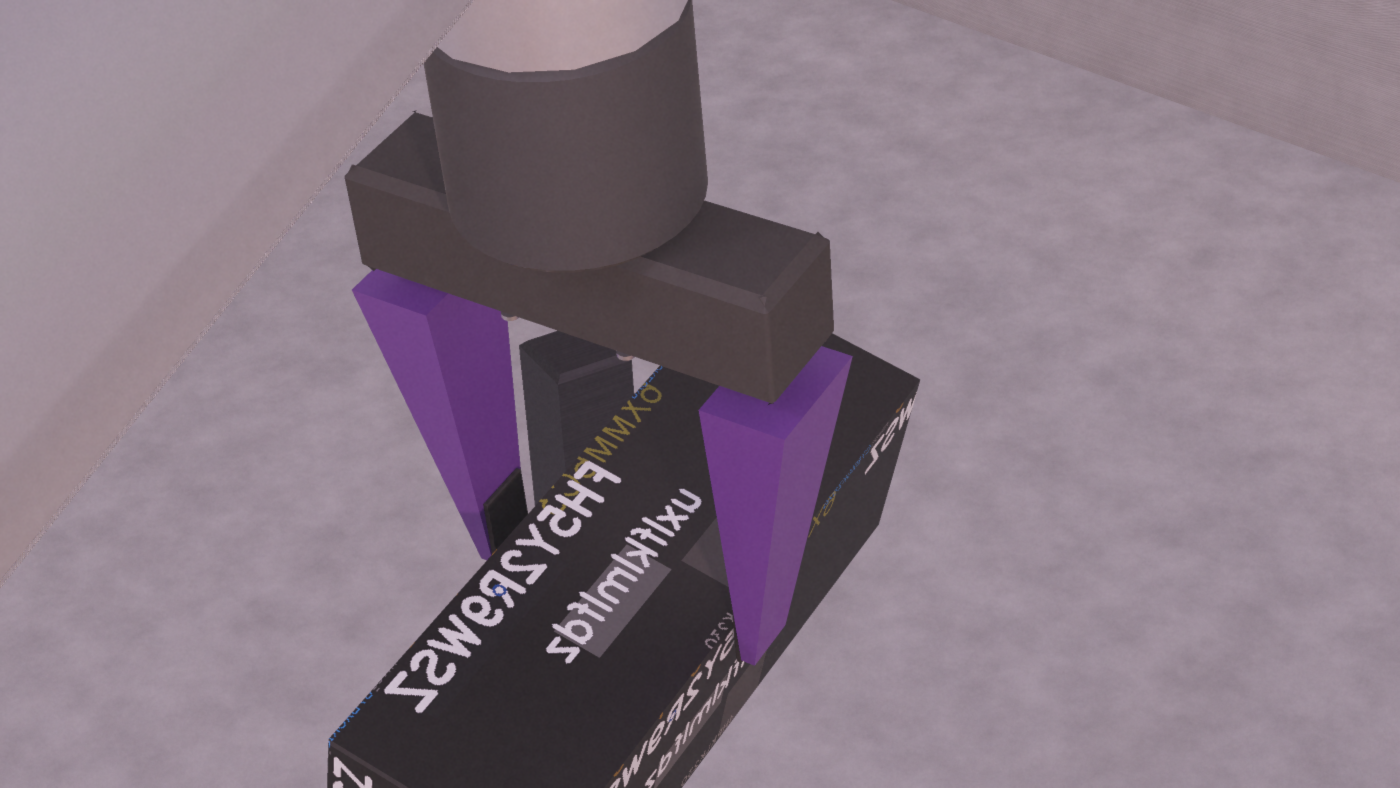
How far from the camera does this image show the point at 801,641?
8.084 ft

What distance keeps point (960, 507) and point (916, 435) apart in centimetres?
14.0

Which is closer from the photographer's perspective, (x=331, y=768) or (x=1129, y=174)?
(x=331, y=768)

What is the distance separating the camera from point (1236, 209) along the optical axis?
123.38 inches

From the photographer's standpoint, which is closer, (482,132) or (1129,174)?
(482,132)

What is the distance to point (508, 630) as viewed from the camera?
2.157 feet

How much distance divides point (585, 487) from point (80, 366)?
42.5 cm

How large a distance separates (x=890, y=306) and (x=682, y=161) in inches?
94.78

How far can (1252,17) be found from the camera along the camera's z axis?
127.21 inches

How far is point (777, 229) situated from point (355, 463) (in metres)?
2.198

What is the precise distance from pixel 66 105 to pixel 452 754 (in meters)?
0.369

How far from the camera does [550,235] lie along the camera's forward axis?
0.579 metres

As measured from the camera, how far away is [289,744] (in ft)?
7.778

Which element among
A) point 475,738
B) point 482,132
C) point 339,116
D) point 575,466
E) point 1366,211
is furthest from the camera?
point 1366,211

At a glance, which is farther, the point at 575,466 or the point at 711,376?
the point at 575,466

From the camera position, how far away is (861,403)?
72.6 cm

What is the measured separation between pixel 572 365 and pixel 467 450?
0.810 metres

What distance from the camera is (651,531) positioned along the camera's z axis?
68.5 centimetres

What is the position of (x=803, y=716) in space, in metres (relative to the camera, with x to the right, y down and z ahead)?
(0.096, 0.300, 2.371)

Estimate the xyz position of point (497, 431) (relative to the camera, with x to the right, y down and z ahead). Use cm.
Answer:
(-5.5, 1.0, 69.1)

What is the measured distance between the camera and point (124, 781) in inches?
92.04

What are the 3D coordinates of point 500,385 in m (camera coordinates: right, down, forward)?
(-0.054, -0.002, 0.685)

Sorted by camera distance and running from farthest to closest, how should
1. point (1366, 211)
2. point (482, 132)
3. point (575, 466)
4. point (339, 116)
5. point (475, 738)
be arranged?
point (1366, 211), point (575, 466), point (475, 738), point (482, 132), point (339, 116)
